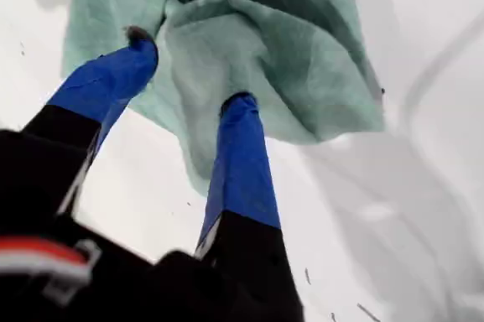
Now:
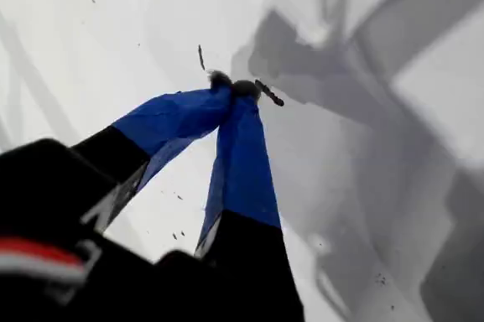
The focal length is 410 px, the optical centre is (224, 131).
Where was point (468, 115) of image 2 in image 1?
out of view
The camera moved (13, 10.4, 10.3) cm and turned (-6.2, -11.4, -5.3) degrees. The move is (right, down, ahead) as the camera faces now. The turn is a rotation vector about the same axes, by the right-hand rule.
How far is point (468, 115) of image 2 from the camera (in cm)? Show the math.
Same point in image 1: out of view, so can't triangulate
Depth ≈ 13.4 cm
